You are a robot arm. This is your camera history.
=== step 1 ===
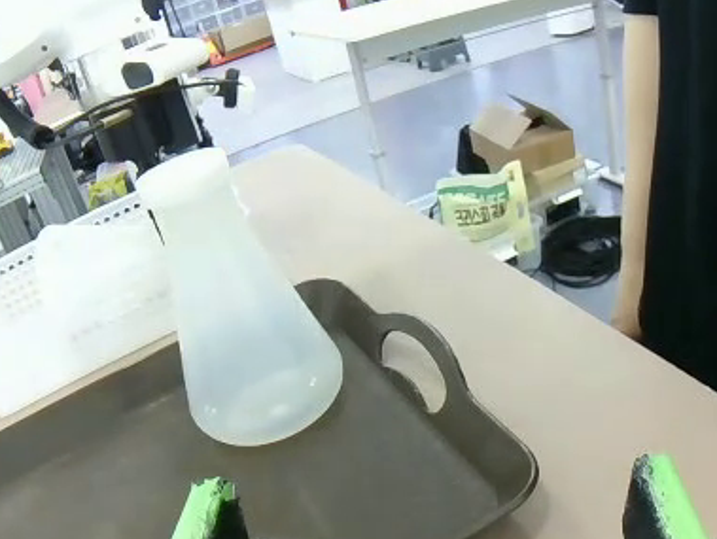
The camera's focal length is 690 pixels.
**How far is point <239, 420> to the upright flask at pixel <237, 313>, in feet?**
~0.2 feet

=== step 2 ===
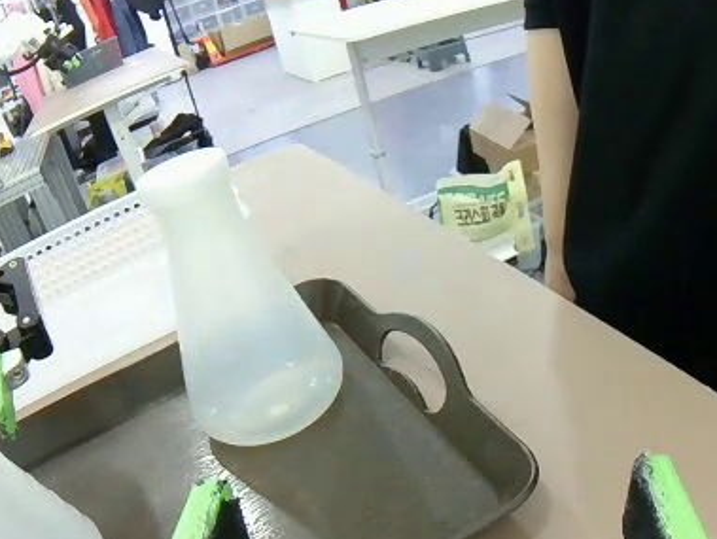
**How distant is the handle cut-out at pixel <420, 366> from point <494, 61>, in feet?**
Roughly 15.8 feet.

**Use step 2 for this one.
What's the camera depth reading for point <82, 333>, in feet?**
The depth is 2.0 feet.

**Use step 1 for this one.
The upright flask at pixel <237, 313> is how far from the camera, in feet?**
Maybe 1.3 feet.

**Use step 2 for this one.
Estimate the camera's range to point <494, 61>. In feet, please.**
Looks like 16.0 feet.

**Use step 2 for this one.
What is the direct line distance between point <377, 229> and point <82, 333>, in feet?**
Around 1.0 feet.

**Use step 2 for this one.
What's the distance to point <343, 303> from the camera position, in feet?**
Approximately 1.6 feet.

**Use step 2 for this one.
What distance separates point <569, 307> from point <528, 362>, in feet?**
approx 0.2 feet

